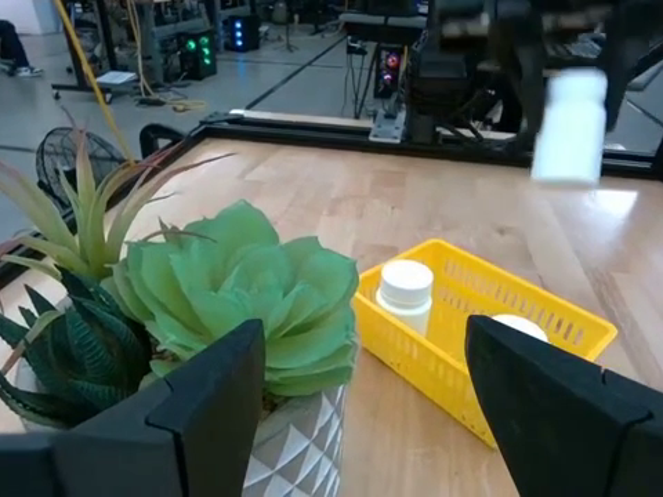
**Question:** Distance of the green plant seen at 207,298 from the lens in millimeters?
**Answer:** Approx. 156 mm.

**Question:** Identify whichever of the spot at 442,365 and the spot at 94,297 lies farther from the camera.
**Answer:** The spot at 442,365.

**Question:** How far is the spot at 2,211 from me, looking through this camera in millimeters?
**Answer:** Approx. 2398 mm.

